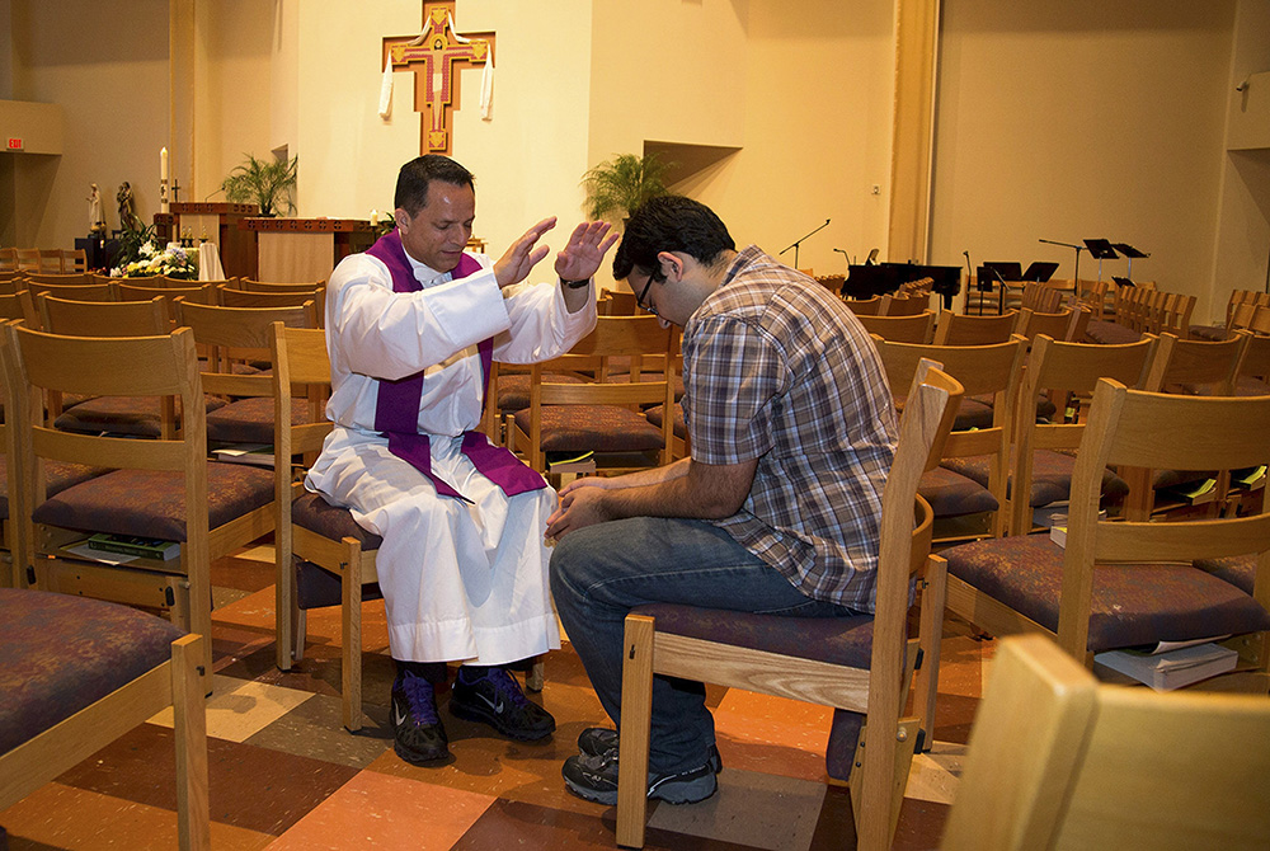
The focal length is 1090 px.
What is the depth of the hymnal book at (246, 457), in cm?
329.7
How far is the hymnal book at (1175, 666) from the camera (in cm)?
199.7
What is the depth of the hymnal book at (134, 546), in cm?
252.5
